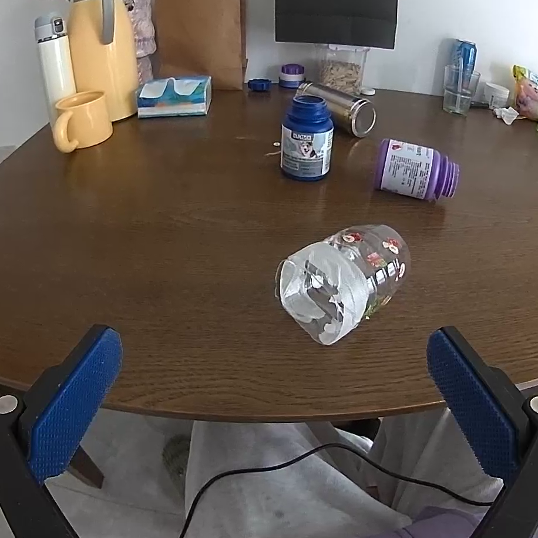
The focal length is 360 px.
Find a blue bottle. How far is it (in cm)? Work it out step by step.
Location: (306, 140)
Edge pixels: (305, 181), (309, 95)
Size in the image = sqrt((309 - 305)**2 + (181 - 95)**2) = 86 px
True size ~ 10.5 cm
Distance from the camera = focal length * true size / size in the image = 360 * 10.5 / 86 = 44.0 cm
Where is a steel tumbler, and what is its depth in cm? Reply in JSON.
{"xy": [343, 108], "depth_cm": 55.1}
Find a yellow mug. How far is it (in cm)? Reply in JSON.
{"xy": [82, 121], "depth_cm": 50.6}
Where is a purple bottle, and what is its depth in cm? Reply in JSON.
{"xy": [417, 170], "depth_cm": 38.6}
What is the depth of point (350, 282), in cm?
23.1
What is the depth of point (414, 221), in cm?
38.8
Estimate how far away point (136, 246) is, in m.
0.344
